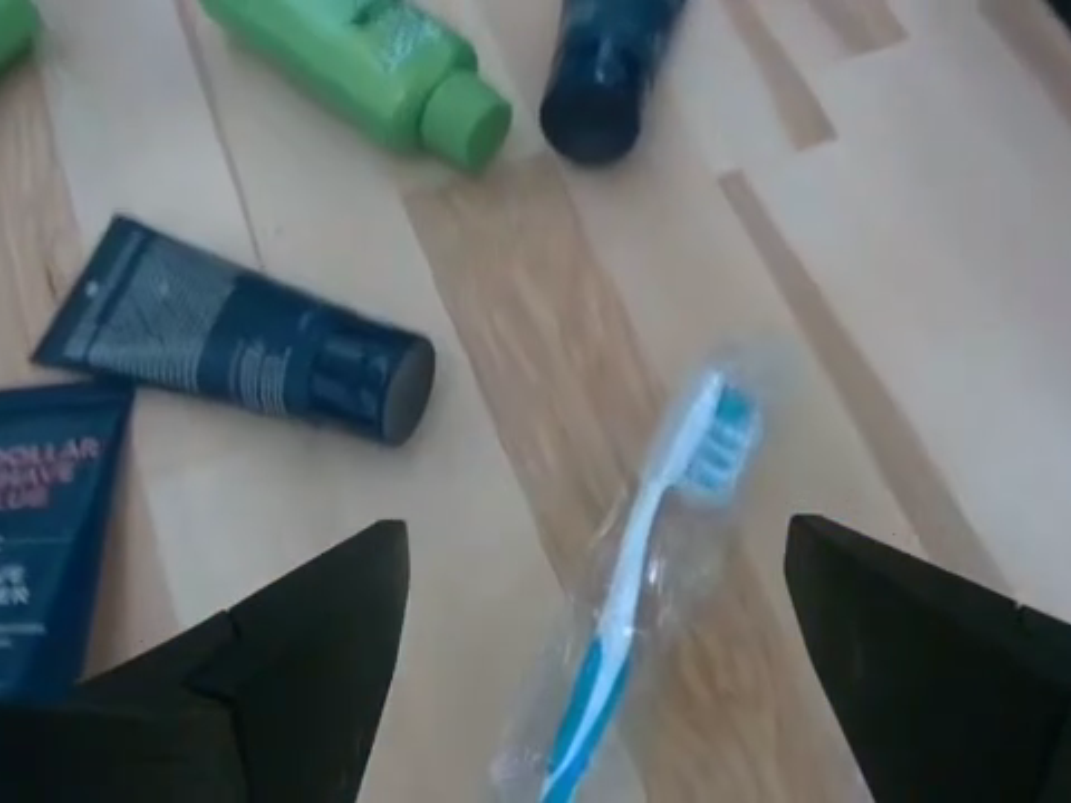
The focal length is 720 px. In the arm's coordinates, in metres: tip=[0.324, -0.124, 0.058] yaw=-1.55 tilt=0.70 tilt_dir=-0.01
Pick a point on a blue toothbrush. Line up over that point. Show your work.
Blue toothbrush: pixel (628, 567)
Where the gripper would land: (573, 592)
Offset right in the picture ~ 0.014 m
Offset up in the picture ~ 0.006 m
Picture right, in the arm's axes = (cos(yaw), sin(yaw)) = (cos(-1.55), sin(-1.55)) = (0.021, -1.000)
Picture up, in the arm's axes = (-sin(yaw), cos(yaw)) = (1.000, 0.021)
Move = offset right * picture right + offset up * picture up = 0.014 * (0.021, -1.000) + 0.006 * (1.000, 0.021) = (0.006, -0.014) m
Goal = tip + move = (0.324, -0.124) + (0.006, -0.014) = (0.330, -0.138) m
Distance to move = sqrt(0.006**2 + (-0.014)**2) = 0.015 m
Lined up to begin with (within 0.02 m)? 0.015 < 0.02, so yes
